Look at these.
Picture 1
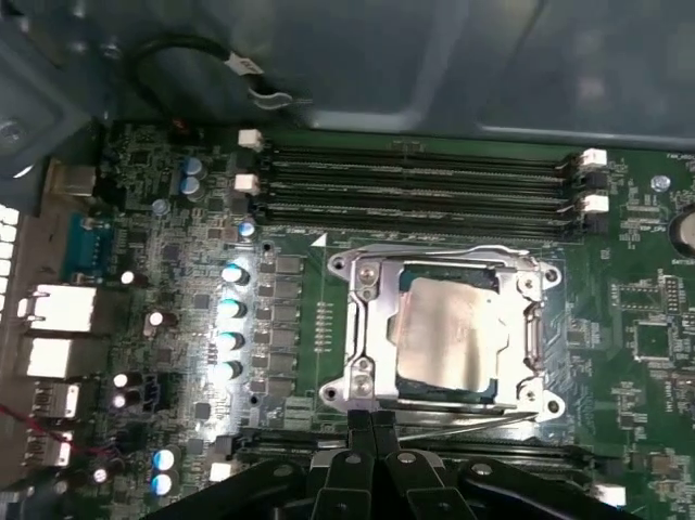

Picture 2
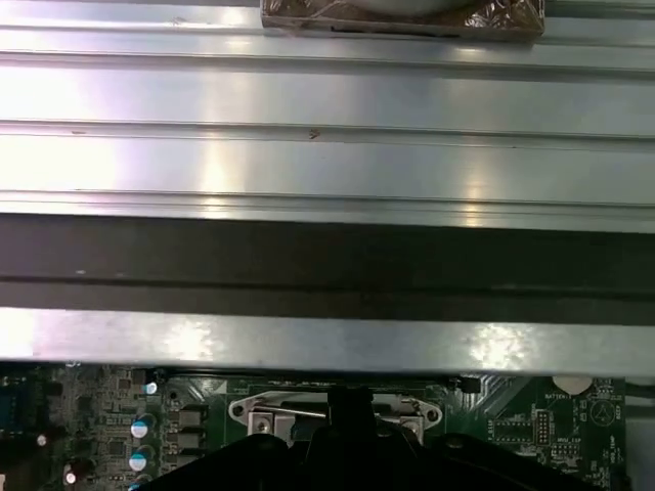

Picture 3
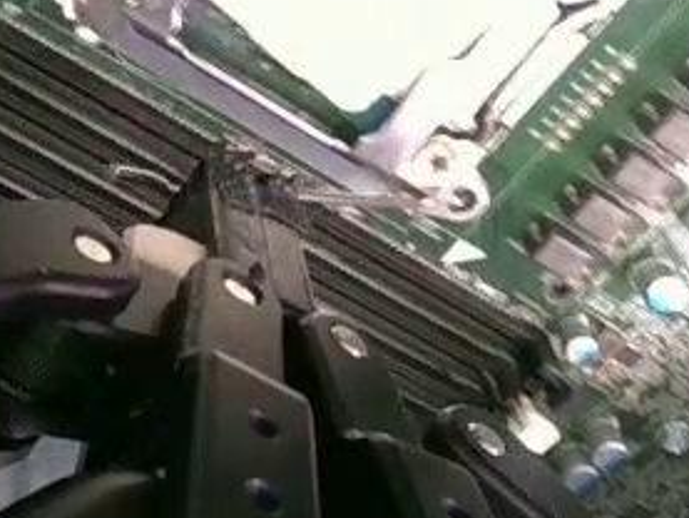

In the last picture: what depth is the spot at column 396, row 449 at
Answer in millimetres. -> The camera is 103 mm from the spot at column 396, row 449.
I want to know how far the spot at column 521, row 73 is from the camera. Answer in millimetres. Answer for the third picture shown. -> I'd say 183 mm.
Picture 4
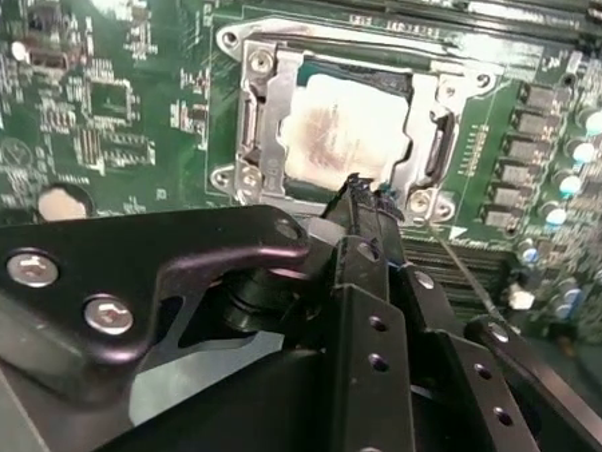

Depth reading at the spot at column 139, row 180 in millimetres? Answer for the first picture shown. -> Depth: 196 mm.
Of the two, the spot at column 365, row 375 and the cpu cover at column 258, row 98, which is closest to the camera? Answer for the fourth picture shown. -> The spot at column 365, row 375 sits closer.
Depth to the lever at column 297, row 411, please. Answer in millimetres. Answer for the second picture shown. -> The camera is 192 mm from the lever at column 297, row 411.
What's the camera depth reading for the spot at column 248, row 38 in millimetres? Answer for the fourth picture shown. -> Approximately 190 mm.
